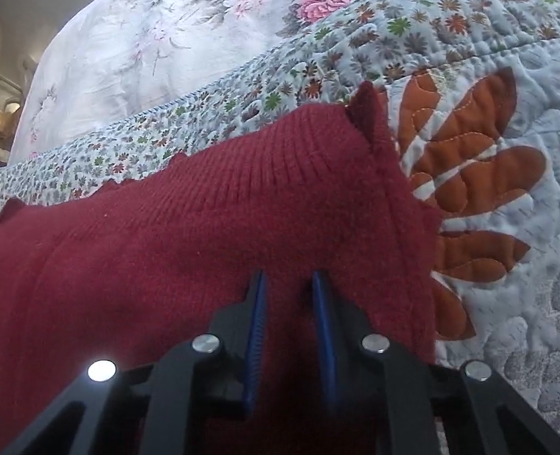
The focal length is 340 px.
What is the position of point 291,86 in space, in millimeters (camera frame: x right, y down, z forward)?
(7, -96, 215)

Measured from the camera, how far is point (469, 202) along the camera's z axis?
146 millimetres

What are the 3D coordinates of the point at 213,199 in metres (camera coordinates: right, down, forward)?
(-0.031, -0.013, 0.156)

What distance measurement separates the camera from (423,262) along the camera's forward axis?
0.397 feet

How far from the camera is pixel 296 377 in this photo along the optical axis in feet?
0.356

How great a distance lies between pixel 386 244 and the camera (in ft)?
0.398

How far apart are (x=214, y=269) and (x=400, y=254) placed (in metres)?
0.074

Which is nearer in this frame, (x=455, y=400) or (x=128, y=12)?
(x=455, y=400)

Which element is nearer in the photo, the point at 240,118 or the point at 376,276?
the point at 376,276

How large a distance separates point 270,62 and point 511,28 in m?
0.185

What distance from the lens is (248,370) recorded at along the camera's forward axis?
7.6cm

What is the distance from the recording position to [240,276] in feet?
0.436

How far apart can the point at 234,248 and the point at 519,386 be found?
16.7cm

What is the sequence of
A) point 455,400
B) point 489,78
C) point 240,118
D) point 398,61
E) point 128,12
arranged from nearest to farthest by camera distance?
point 455,400 < point 489,78 < point 398,61 < point 240,118 < point 128,12

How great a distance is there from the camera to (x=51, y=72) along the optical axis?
0.931 m

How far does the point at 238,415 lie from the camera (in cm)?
6.9

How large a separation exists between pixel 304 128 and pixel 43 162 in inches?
17.21

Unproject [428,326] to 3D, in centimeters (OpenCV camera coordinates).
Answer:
(5.4, 3.8, 11.3)

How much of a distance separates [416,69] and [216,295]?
0.154 metres

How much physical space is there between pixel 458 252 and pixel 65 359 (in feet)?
0.690

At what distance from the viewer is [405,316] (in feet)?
0.367

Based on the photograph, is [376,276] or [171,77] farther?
[171,77]

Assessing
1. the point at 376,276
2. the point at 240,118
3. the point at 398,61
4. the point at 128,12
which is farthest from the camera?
the point at 128,12
